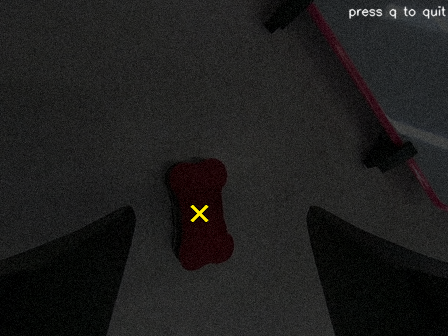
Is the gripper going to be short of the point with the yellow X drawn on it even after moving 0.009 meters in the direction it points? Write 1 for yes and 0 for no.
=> 1
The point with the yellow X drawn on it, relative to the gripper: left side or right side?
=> left
